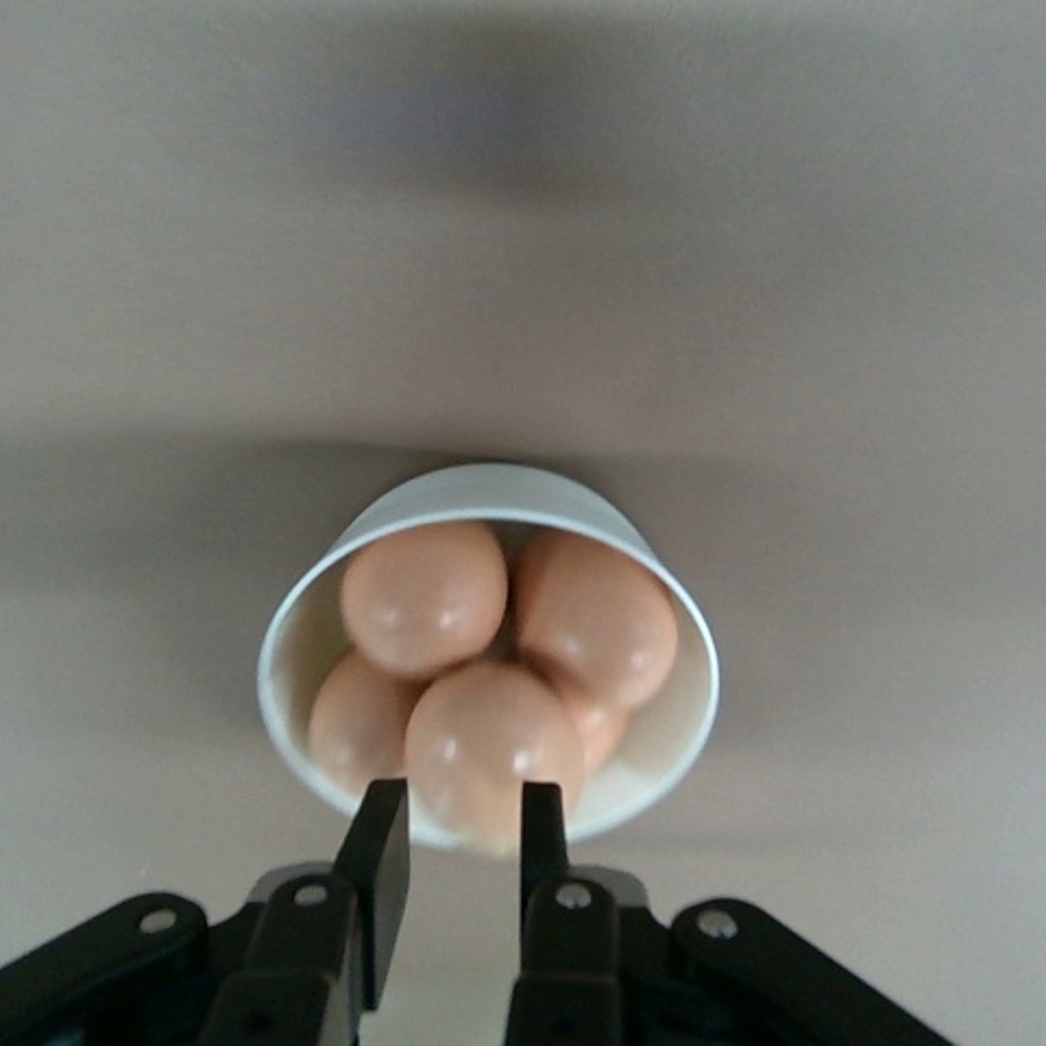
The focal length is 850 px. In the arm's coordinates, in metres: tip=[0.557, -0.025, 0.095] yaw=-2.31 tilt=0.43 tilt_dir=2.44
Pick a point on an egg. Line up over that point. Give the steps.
Egg: pixel (423, 593)
Where the gripper would land: (472, 706)
Offset right in the image ~ -0.010 m
Offset up in the image ~ 0.023 m
Image right, in the arm's axes = (cos(yaw), sin(yaw)) = (cos(-2.31), sin(-2.31)) = (-0.674, -0.739)
Image up, in the arm's axes = (-sin(yaw), cos(yaw)) = (0.739, -0.674)
Move = offset right * image right + offset up * image up = -0.010 * (-0.674, -0.739) + 0.023 * (0.739, -0.674) = (0.024, -0.008) m
New position = tip + move = (0.557, -0.025) + (0.024, -0.008) = (0.581, -0.033) m
Distance to move = sqrt(0.024**2 + (-0.008)**2) = 0.025 m
Lined up to begin with (within 0.02 m)? 0.025 >= 0.02, so no
